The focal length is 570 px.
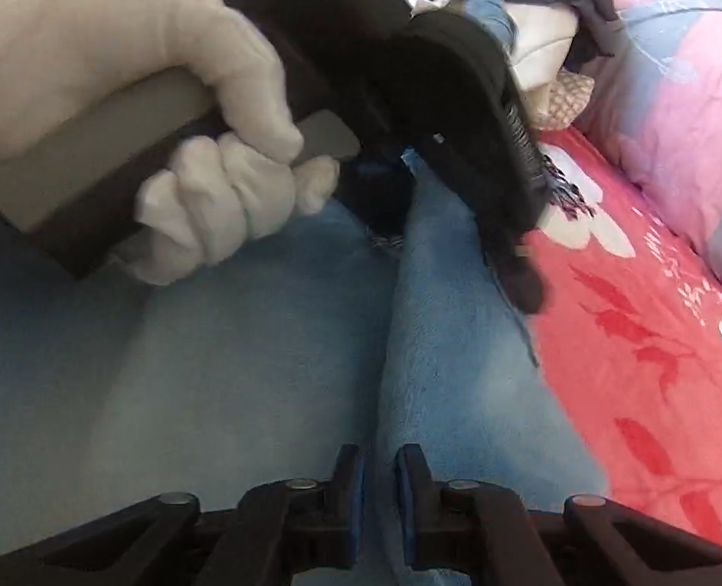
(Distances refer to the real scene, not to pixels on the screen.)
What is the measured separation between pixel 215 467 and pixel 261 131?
10.3 cm

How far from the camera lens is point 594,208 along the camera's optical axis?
23.43 inches

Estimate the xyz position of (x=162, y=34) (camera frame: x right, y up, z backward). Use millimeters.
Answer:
(-56, 74, -145)

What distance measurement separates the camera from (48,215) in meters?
0.139

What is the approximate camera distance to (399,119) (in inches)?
8.81

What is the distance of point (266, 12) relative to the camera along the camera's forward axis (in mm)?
182

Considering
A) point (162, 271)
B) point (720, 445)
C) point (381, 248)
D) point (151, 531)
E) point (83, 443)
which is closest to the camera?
point (151, 531)

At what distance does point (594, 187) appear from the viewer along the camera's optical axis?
652 millimetres

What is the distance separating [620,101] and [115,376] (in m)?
0.794

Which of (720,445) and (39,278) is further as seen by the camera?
(720,445)

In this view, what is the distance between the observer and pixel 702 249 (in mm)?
718

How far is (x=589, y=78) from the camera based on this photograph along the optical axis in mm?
645

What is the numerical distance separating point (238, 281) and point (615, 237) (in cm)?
48.1

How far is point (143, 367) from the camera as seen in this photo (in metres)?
0.179

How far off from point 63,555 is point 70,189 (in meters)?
0.106

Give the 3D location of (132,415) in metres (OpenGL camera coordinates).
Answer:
(-0.071, -0.037, -0.165)

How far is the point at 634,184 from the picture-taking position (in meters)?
0.789

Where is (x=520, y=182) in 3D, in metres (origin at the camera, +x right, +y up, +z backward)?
(0.059, 0.042, -0.205)

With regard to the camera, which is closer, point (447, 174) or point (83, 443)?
point (83, 443)

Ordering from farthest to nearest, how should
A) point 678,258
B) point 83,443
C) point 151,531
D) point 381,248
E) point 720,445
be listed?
1. point 678,258
2. point 720,445
3. point 381,248
4. point 83,443
5. point 151,531

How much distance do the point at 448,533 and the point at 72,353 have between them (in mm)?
135

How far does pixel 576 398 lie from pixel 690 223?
54.8cm

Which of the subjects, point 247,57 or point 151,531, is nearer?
point 151,531
